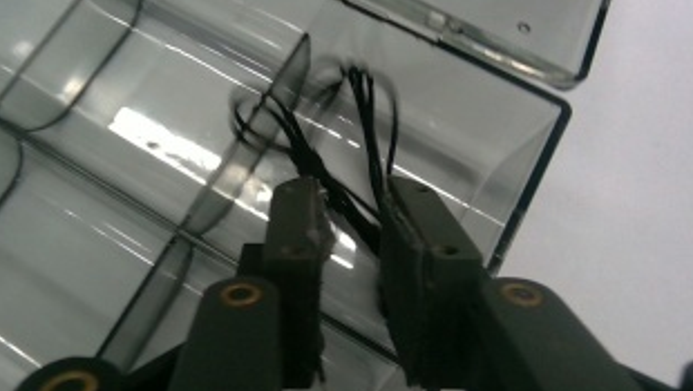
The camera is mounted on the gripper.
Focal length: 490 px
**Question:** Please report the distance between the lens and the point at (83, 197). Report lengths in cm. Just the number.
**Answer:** 13.5

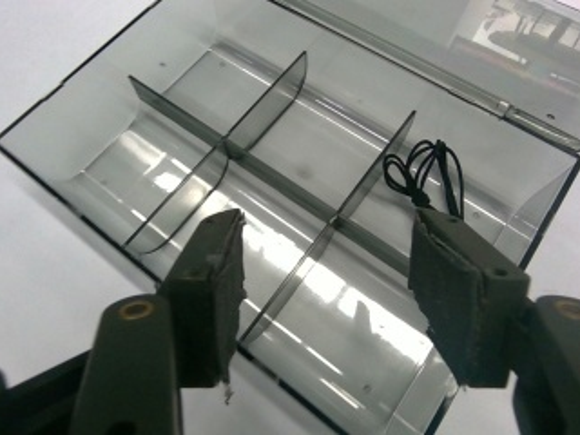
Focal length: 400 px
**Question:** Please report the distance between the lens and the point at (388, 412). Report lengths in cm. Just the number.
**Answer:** 15.0

